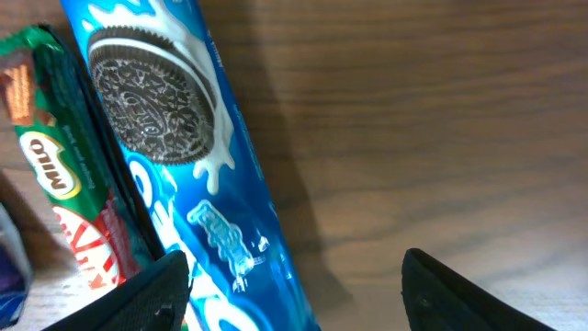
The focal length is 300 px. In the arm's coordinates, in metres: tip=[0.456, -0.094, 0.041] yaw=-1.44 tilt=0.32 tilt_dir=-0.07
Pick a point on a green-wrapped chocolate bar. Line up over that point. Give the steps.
Green-wrapped chocolate bar: at (46, 102)
Spot straight below the gripper: (286, 242)
Gap right in the image ≈ -0.089 m
Gap up in the image ≈ 0.055 m
Image right, in the arm's axes = (cos(yaw), sin(yaw)) = (cos(-1.44), sin(-1.44)) = (0.130, -0.991)
Image up, in the arm's axes = (-sin(yaw), cos(yaw)) = (0.991, 0.130)
Move = gap right * image right + gap up * image up = -0.089 * (0.130, -0.991) + 0.055 * (0.991, 0.130) = (0.043, 0.095) m
New position = tip + move = (0.456, -0.094) + (0.043, 0.095) = (0.499, 0.001) m
Length of the move = sqrt(0.043^2 + 0.095^2) = 0.104 m
Lined up before moving (within 0.02 m)? 0.104 >= 0.02, so no
